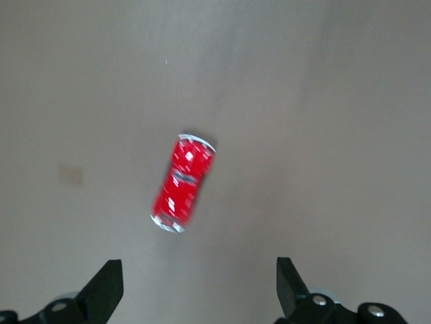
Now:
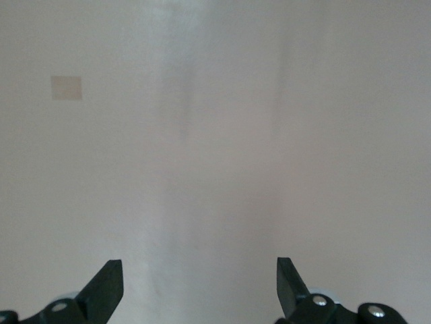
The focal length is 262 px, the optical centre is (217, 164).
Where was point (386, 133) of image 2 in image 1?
[340, 251]
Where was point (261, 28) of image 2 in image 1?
[243, 154]
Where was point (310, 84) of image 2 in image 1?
[279, 204]
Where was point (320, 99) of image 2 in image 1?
[286, 217]
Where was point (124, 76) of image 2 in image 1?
[121, 179]
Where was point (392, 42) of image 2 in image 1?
[356, 178]
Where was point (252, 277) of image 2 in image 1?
out of view
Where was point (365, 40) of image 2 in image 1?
[333, 174]
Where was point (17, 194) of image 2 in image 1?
[21, 258]
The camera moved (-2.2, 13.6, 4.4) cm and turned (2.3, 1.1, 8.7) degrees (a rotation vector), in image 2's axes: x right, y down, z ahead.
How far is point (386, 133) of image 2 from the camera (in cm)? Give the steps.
Same point in image 1: (340, 251)
Lens distortion: small
Without the rotation = (340, 251) rotated by (-2.3, -1.1, -8.7) degrees = (348, 242)
Shift in y = 242 - 133 = 109 px
Pixels from centre = 242 - 164 = 78 px
Depth = (focal length * move down - pixels from centre * move ahead) / shift = (262 * 13.6 - 78 * 4.4) / 109 = (3563.2 - 343.2) / 109 = 3220 / 109 = 29.5 cm
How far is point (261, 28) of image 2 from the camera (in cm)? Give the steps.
Same point in image 1: (243, 154)
Lens distortion: small
Without the rotation = (243, 154) rotated by (-2.3, -1.1, -8.7) degrees = (237, 161)
Shift in y = 161 - 28 = 133 px
Pixels from centre = 161 - 164 = -3 px
Depth = (focal length * move down - pixels from centre * move ahead) / shift = (262 * 13.6 - (-3) * 4.4) / 133 = (3563.2 - (-13.2)) / 133 = 3576.4 / 133 = 26.9 cm
